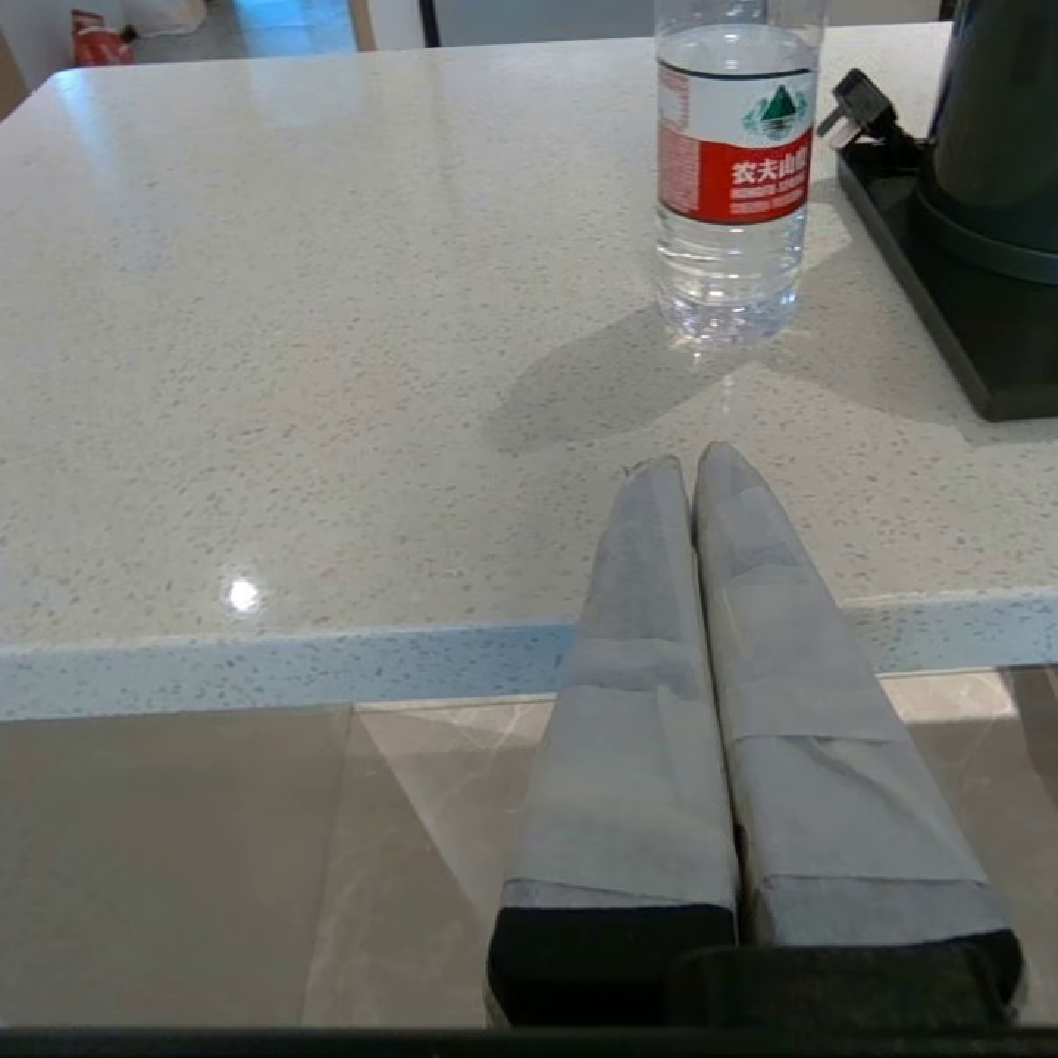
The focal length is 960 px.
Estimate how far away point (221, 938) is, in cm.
86.5
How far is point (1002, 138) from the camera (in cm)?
43.2
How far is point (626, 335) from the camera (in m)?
0.447
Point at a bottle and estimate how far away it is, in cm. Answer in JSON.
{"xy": [739, 46], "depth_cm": 34.7}
